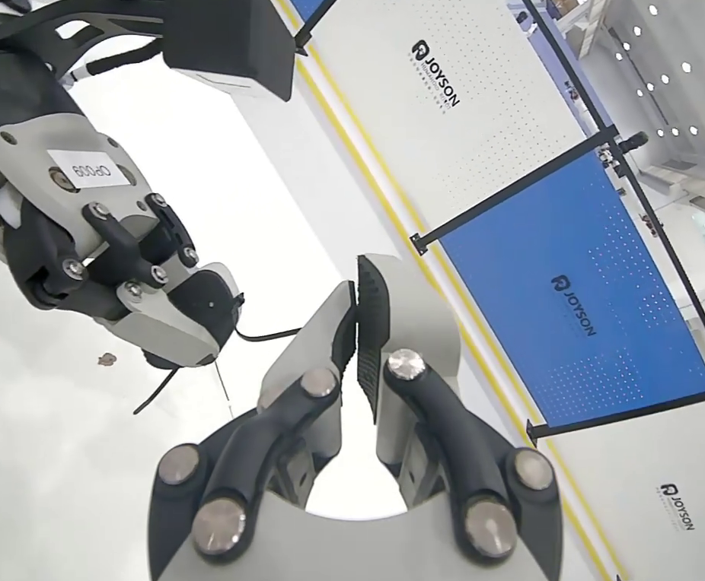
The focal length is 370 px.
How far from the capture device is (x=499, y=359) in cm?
223.3

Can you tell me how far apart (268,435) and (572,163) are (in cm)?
196.5

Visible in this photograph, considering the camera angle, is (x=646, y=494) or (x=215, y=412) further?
(x=646, y=494)

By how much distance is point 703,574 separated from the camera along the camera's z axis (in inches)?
82.27

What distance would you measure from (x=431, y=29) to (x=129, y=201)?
1.967m

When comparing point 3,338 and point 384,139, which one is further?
point 384,139

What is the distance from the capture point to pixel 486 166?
180.7 centimetres

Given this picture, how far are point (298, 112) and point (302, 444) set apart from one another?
76.95 inches

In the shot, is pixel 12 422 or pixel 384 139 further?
pixel 384 139

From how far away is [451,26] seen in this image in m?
1.614

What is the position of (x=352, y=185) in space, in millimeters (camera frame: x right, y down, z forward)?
(-18, -511, 1890)

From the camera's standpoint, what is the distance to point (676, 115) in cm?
485.1

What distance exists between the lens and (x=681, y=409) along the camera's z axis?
72.38 inches

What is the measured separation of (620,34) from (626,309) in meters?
5.564

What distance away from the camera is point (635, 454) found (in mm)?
2058

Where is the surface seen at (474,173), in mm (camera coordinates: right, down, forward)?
(617, -574, 1845)

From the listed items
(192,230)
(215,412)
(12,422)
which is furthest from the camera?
(192,230)

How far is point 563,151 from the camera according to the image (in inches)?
63.83

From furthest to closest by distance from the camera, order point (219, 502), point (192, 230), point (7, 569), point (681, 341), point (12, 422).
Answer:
point (681, 341), point (192, 230), point (12, 422), point (7, 569), point (219, 502)

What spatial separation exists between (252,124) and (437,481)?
5.452ft

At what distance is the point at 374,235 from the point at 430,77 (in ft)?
2.787

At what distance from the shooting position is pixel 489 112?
1.695m

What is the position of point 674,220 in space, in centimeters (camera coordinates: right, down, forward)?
(410.6, -83.7, 436.4)
